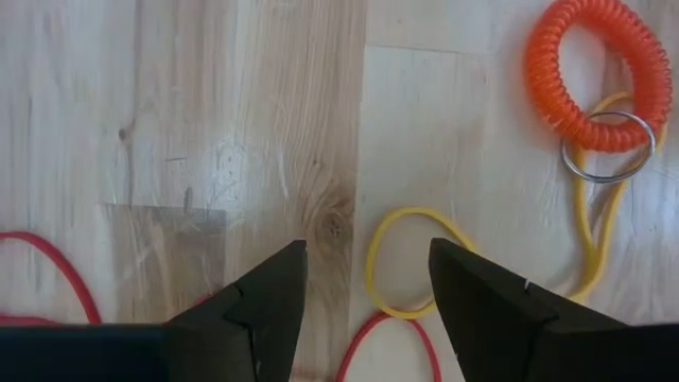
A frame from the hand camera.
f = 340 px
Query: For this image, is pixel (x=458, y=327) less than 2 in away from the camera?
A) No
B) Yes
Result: A
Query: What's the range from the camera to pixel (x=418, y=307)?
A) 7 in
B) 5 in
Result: B
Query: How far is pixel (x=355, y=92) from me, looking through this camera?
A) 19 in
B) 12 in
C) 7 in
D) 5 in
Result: D
